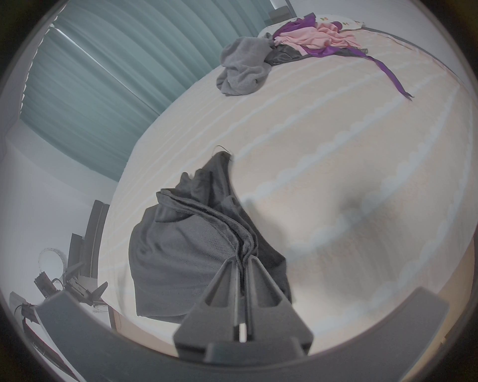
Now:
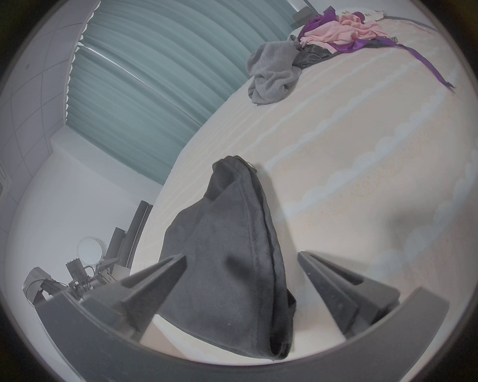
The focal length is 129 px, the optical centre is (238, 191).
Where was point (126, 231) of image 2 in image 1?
[83, 237]
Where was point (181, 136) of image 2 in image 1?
[136, 125]
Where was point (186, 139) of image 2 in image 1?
[142, 129]
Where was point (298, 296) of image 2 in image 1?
[285, 254]
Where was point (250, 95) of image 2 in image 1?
[219, 85]
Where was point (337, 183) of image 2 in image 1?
[305, 164]
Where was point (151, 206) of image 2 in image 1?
[106, 205]
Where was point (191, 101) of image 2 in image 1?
[150, 87]
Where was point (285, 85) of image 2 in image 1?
[256, 79]
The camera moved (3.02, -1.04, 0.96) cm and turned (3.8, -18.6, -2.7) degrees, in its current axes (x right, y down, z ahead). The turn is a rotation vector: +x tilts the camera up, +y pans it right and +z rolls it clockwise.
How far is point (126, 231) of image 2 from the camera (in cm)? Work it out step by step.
Match in image 1: (83, 237)
Lens distortion: too large to triangulate
Depth by eye ≈ 173.2 cm
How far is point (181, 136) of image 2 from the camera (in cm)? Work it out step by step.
Match in image 1: (136, 125)
Lens distortion: too large to triangulate
Depth by eye ≈ 162.4 cm
